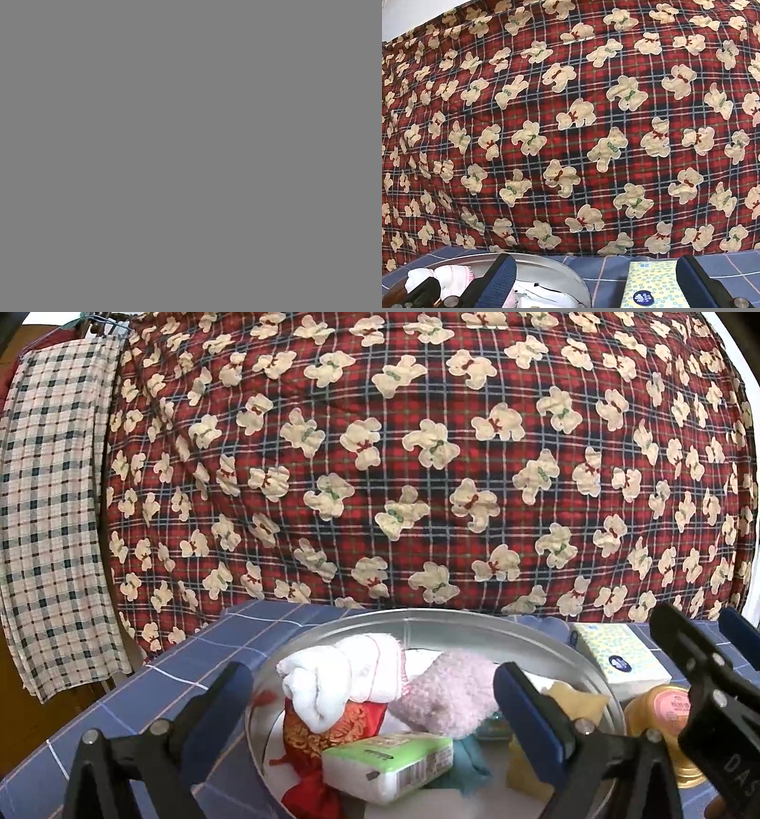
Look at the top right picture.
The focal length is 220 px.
Q1. Depth estimate for pixel (582, 25), please.
1. 0.896 m
2. 0.454 m
A1. 2. 0.454 m

Q2. Which of pixel (678, 118) and pixel (537, 68) is at the front, depth-wise?
1. pixel (537, 68)
2. pixel (678, 118)
A2. 2. pixel (678, 118)

Q3. Along the viewing direction, how far away is pixel (507, 25)?
1. 0.482 m
2. 0.108 m
3. 1.020 m
4. 0.228 m
A3. 1. 0.482 m

